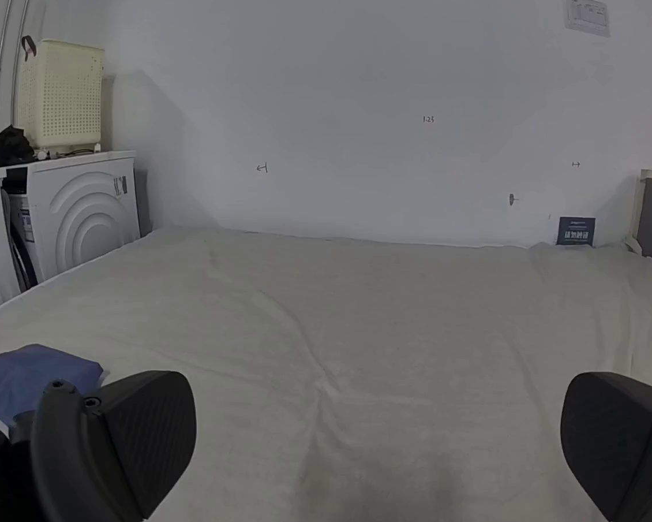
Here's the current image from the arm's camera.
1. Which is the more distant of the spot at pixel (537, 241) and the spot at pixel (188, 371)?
The spot at pixel (537, 241).
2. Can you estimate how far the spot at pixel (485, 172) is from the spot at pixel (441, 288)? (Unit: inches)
Around 22.5in.
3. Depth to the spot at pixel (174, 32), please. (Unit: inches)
Around 46.0in.
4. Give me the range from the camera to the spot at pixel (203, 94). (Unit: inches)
Around 48.7in.
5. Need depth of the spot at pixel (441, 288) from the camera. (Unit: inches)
Around 31.3in.
